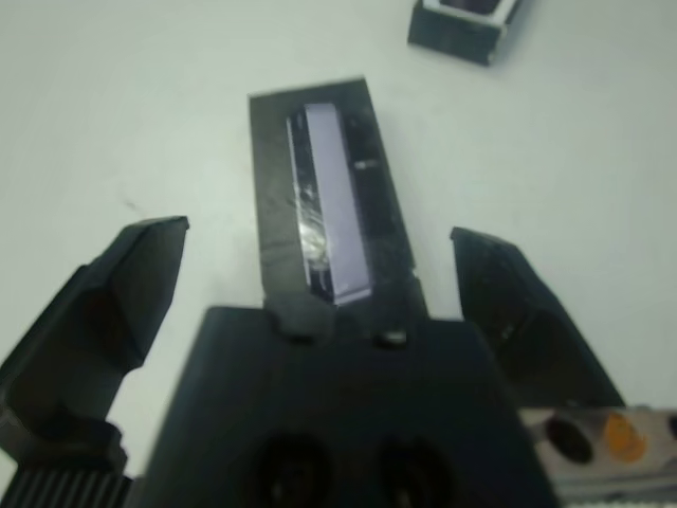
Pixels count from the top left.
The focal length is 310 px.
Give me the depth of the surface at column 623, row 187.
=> Around 135 millimetres.
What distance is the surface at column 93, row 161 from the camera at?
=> That's 181 millimetres.
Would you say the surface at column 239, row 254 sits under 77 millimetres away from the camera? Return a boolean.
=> false
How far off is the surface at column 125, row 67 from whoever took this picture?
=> The camera is 211 millimetres from the surface at column 125, row 67.
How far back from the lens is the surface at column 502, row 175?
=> Around 145 millimetres.
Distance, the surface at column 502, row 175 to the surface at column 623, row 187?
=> Just about 51 millimetres.
